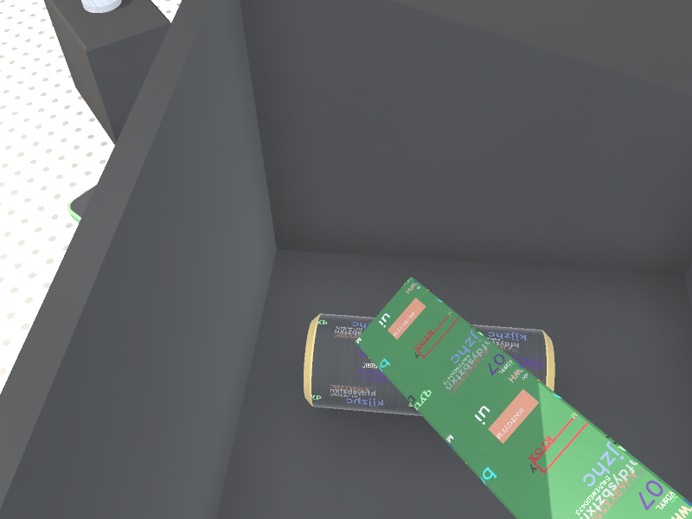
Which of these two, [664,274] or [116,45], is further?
[116,45]

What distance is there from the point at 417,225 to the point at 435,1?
0.161 meters

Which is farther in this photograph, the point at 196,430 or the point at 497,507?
the point at 497,507

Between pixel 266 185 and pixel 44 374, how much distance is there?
0.925 ft

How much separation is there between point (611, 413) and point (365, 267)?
180 millimetres

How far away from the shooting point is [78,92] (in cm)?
65.2

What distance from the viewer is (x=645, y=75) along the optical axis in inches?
15.25

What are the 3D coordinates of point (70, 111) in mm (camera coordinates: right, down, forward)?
(-232, -125, 636)

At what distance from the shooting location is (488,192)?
0.462 m

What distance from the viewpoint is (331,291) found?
0.500 m

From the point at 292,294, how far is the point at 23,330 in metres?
0.175

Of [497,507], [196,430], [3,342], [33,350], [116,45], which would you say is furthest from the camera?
[116,45]

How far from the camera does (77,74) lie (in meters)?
0.610

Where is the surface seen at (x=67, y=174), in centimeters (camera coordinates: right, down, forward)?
(-21.5, -6.6, 58.6)

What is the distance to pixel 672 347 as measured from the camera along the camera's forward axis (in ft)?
1.525

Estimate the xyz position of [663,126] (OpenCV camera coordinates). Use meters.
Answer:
(0.172, -0.072, 0.410)

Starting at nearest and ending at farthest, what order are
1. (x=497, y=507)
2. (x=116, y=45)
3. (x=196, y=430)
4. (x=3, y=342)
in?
(x=196, y=430), (x=497, y=507), (x=3, y=342), (x=116, y=45)

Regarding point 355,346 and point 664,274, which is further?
point 664,274

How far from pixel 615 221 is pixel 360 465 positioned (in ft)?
0.710

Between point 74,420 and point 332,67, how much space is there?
24.7cm

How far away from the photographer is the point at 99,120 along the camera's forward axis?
61.9cm

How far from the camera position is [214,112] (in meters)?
0.348

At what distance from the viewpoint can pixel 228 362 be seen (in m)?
0.408
